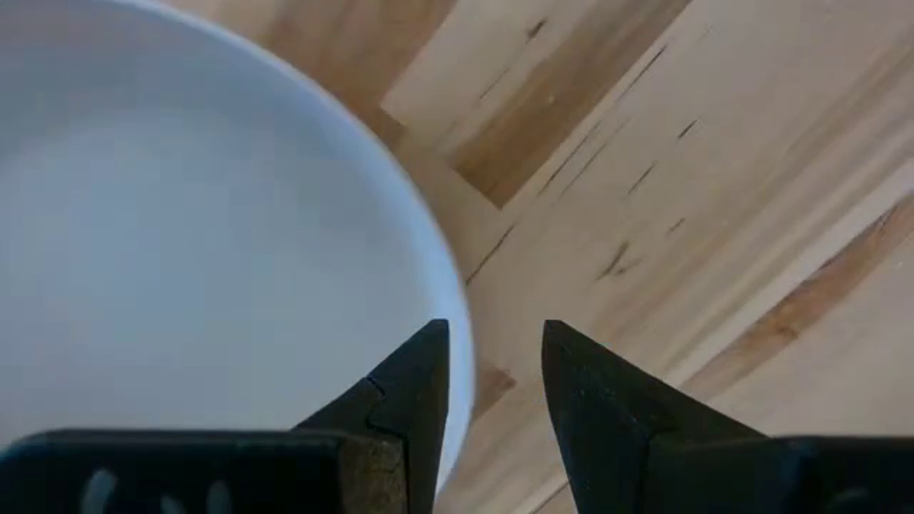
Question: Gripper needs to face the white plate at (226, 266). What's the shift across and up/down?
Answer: Translate 3.1 inches to the left and 0.3 inches up.

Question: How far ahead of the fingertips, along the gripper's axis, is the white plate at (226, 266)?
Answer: 1.2 inches in the pointing direction.

